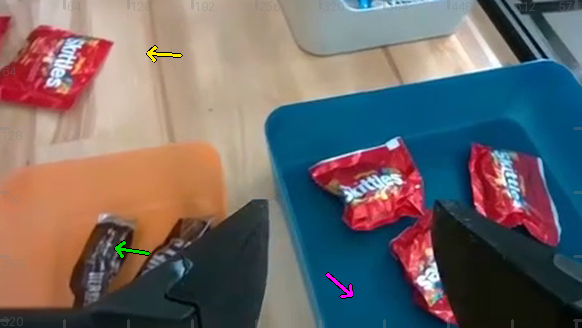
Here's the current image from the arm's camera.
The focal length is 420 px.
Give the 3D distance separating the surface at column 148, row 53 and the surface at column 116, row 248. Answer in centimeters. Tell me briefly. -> Somewhere around 18.8 centimeters.
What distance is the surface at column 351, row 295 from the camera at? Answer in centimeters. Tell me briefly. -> Roughly 29.2 centimeters from the viewpoint.
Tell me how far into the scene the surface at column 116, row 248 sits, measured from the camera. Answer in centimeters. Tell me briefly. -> Approximately 28.1 centimeters.
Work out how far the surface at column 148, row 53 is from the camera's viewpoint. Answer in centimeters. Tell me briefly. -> 38.8 centimeters.
